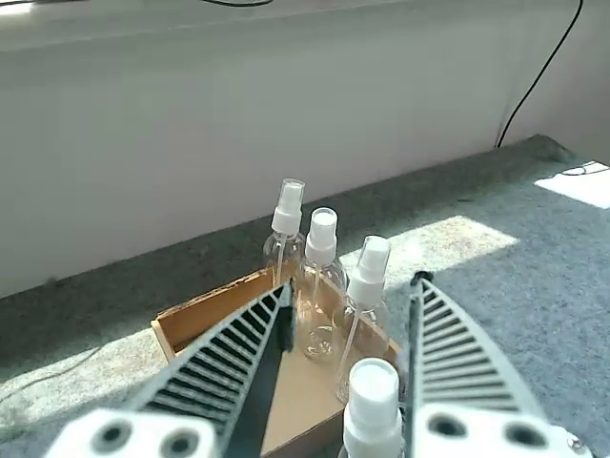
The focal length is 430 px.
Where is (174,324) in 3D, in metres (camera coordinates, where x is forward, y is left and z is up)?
(0.376, 0.113, -0.084)

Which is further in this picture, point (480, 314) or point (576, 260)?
point (576, 260)

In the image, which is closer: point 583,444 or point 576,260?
point 583,444

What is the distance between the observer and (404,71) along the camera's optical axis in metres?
0.540

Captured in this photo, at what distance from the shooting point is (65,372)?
37.2 centimetres

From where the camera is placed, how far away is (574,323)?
39.3cm

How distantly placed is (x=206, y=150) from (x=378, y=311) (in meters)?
0.277

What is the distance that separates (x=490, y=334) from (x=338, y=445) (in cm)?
17.1

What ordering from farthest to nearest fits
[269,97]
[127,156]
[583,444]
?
[269,97]
[127,156]
[583,444]

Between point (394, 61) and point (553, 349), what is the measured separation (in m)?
0.360

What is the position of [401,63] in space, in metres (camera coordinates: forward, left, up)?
(0.532, -0.120, 0.203)

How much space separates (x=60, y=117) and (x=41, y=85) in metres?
0.031

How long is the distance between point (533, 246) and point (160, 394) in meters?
0.491

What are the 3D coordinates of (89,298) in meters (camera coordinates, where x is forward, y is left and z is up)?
(0.447, 0.223, -0.072)

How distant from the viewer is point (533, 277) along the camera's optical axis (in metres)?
0.446

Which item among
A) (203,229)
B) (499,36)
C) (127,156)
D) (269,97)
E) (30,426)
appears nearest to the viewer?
(30,426)

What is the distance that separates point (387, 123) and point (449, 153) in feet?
0.462

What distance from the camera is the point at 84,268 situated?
0.478 metres

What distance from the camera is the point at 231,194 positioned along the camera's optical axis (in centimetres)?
51.6

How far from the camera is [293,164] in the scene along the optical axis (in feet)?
1.758

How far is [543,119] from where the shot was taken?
71.9 centimetres

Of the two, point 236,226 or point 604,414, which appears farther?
point 236,226

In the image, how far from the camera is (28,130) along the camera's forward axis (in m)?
0.387
